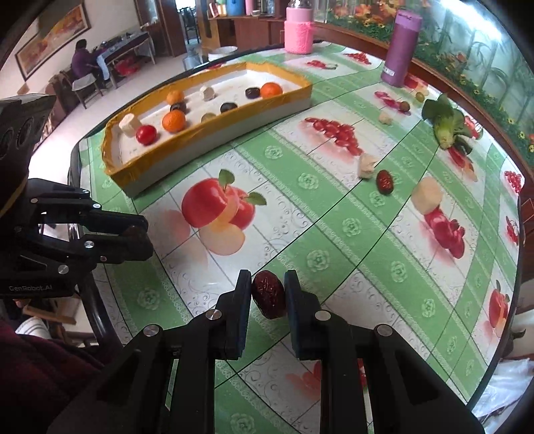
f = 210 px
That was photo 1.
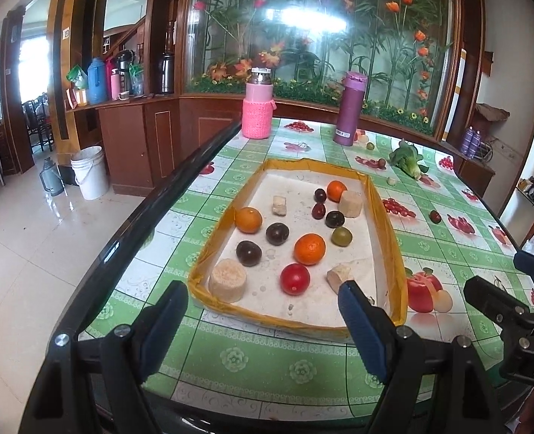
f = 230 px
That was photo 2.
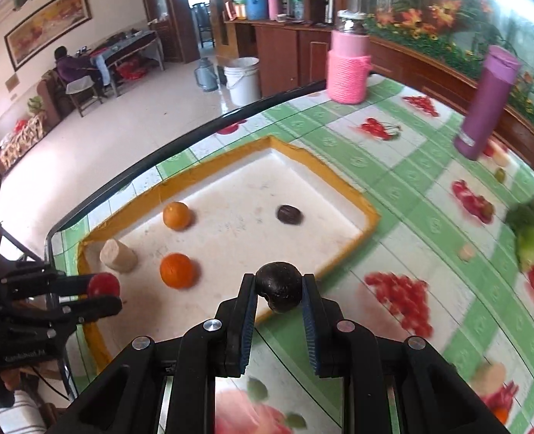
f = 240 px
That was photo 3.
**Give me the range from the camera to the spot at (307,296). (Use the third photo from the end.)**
0.094 metres

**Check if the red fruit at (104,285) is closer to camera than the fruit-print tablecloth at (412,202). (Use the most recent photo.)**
yep

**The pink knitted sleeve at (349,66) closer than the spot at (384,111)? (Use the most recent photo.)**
yep

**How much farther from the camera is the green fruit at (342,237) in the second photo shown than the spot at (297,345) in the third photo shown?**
0.091 metres

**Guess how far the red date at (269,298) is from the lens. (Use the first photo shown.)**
0.109 metres

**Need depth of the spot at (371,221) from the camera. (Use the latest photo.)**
0.203 metres

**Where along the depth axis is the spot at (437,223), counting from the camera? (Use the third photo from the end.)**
0.189 metres

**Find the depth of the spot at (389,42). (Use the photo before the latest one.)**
1.000 metres

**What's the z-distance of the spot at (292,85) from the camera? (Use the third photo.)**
1.393 metres

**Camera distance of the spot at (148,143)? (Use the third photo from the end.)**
0.250 metres

